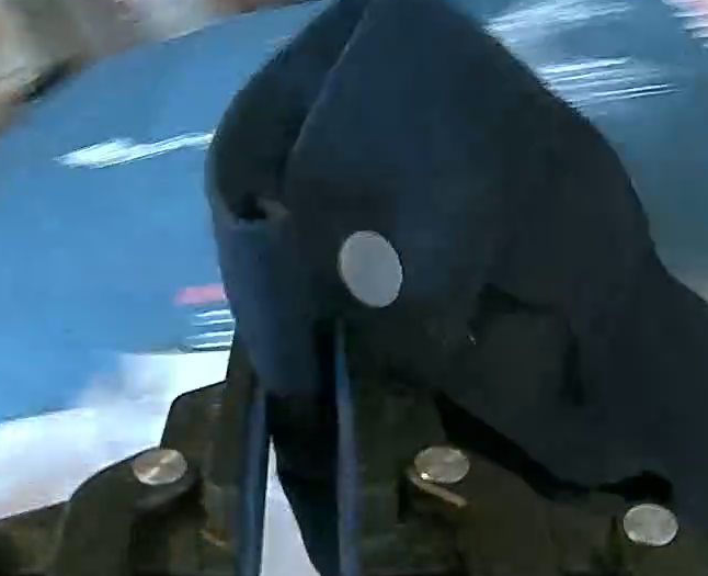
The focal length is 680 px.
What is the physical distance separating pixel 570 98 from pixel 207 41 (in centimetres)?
72.7

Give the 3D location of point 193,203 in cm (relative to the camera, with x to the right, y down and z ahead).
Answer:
(-17.5, -9.0, 71.1)

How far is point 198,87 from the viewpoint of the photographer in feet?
3.161

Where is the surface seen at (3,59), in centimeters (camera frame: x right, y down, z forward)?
(-109.0, -68.0, 178.8)

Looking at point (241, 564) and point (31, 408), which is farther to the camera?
point (31, 408)

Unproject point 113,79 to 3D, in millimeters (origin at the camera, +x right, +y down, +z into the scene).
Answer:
(-443, -376, 1132)

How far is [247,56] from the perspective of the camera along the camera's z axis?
982mm

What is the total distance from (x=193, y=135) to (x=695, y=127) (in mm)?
610

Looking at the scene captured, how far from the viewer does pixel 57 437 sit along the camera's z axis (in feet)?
1.692

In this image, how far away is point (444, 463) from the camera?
0.087 m

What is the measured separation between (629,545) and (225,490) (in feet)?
0.165

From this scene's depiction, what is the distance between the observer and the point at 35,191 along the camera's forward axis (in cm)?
87.8

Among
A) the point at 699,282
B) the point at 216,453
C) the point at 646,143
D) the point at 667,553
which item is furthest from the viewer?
the point at 646,143

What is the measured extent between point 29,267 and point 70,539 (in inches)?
29.50

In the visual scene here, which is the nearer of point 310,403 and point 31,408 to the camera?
point 310,403

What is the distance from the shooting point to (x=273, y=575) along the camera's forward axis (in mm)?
363

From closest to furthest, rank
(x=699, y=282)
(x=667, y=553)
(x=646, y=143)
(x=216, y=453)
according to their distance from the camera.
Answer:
(x=667, y=553) → (x=216, y=453) → (x=699, y=282) → (x=646, y=143)

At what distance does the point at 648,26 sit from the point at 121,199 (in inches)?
25.90

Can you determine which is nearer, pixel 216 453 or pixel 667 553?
pixel 667 553

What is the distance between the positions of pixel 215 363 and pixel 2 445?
21.3 cm

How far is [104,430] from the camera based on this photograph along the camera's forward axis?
507 mm

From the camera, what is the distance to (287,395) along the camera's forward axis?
4.29 inches

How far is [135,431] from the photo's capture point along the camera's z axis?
0.496m
